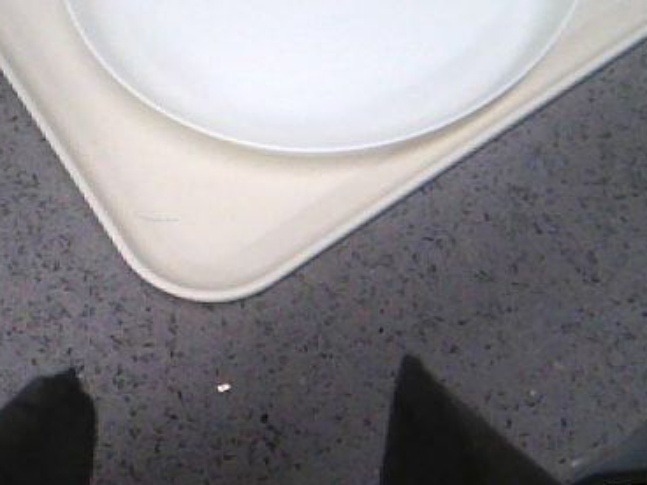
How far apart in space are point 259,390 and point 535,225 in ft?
0.331

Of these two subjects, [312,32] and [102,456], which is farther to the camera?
[312,32]

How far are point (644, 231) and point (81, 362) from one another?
0.178m

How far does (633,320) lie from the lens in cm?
26.8

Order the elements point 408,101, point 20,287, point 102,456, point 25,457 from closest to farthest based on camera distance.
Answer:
point 25,457
point 102,456
point 20,287
point 408,101

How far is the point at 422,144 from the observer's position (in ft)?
0.938

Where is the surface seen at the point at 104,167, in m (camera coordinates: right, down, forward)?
(-0.074, -0.025, 0.285)

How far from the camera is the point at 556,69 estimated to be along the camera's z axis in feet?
0.970

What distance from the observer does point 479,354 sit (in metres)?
0.263

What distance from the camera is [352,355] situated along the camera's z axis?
26.3 centimetres

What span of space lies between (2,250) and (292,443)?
113 millimetres

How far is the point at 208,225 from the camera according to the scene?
10.95 inches

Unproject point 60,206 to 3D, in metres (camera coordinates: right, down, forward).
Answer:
(-0.087, -0.012, 0.280)

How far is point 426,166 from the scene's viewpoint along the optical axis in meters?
0.283

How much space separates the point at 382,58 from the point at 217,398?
0.420 ft

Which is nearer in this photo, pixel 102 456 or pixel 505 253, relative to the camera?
pixel 102 456

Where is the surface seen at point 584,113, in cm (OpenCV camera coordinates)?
(8.5, -4.2, 29.4)

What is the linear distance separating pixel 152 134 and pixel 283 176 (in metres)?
0.048

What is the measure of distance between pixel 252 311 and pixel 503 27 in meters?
0.130

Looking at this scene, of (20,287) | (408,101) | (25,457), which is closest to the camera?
(25,457)

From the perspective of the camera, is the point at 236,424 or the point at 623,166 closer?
the point at 236,424

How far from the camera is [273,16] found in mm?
305

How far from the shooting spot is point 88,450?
0.383ft
